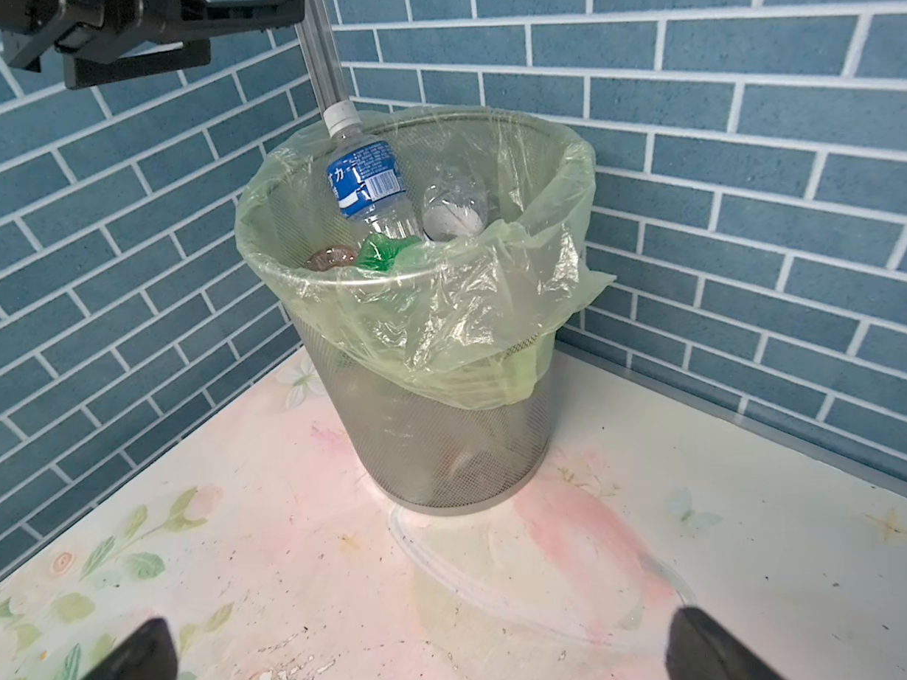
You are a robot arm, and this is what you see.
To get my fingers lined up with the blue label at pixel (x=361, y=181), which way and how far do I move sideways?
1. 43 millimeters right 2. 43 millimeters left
2
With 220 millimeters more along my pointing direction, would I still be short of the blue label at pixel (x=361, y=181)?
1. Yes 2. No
1
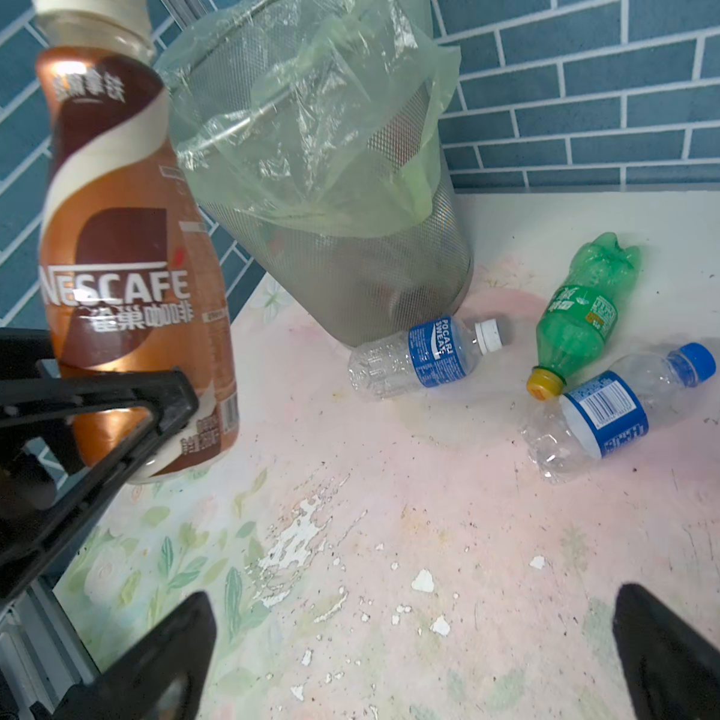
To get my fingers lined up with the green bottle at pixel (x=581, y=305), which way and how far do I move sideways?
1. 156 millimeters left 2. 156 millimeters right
2
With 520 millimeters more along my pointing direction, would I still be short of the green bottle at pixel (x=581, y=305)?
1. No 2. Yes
1
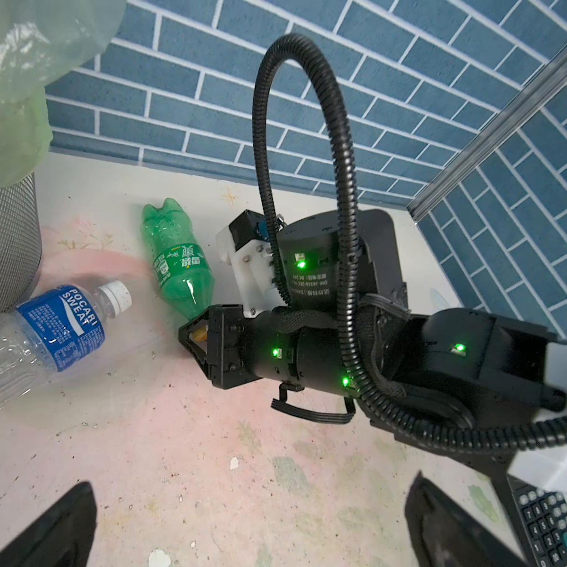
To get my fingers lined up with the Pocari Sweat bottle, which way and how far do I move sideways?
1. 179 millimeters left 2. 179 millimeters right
1
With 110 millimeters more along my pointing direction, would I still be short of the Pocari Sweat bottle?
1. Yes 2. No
1
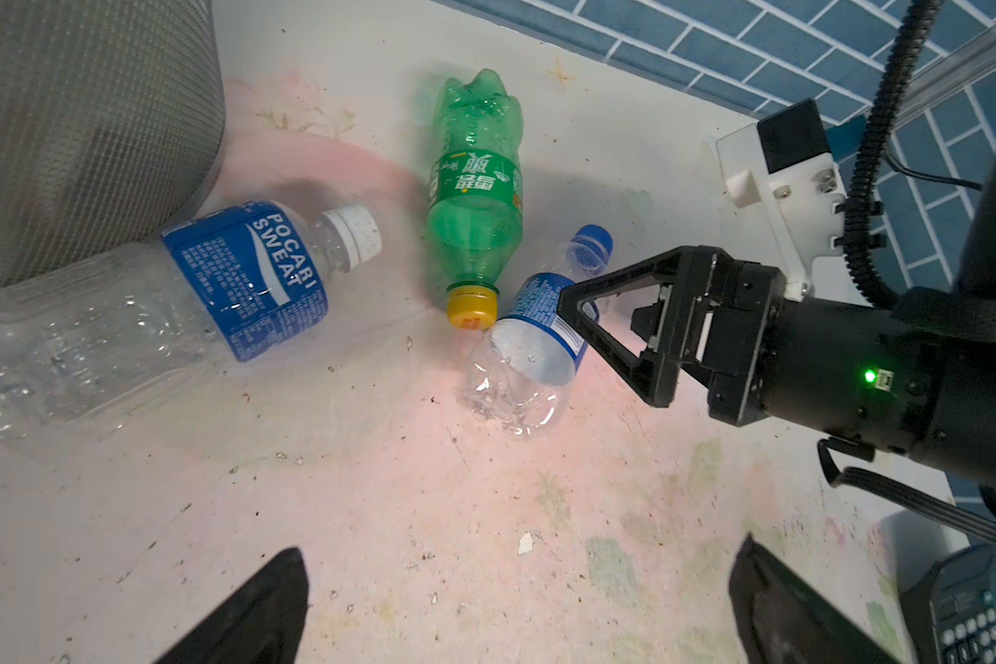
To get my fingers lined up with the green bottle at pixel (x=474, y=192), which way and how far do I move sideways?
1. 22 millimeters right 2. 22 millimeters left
2
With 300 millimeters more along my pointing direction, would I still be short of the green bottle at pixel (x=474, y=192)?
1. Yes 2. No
2
